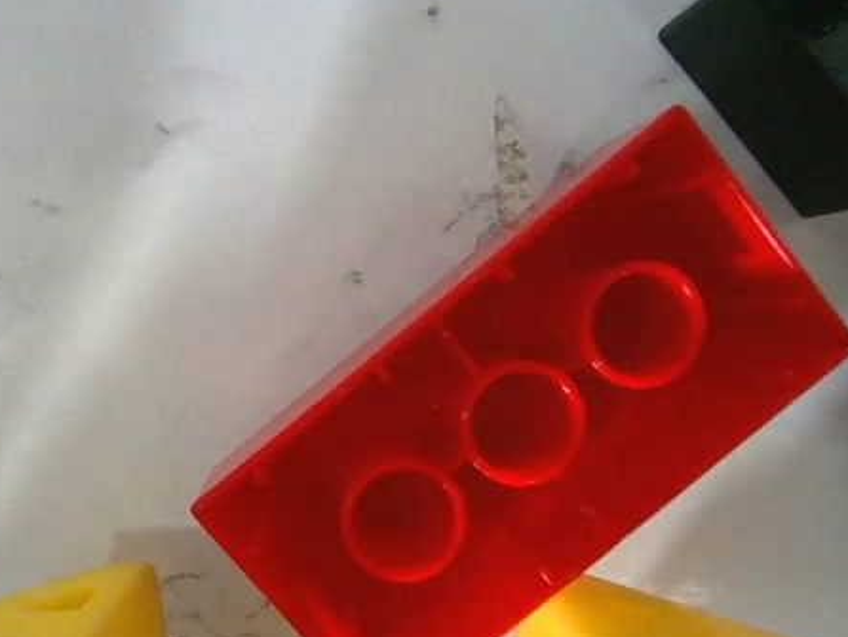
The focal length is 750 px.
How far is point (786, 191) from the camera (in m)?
0.10
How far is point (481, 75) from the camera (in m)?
0.09
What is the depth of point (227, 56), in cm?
9.3
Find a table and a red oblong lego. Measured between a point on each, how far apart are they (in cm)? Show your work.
Table: pixel (14, 147), depth ≈ 9.3 cm
Red oblong lego: pixel (527, 423), depth ≈ 7.7 cm
Offset in the image plane ≈ 6.9 cm
Depth offset = 9.3 − 7.7 = 1.6 cm
Total distance = √(offset in the image plane² + depth offset²) = √(6.9² + 1.6²) = 7.1 cm
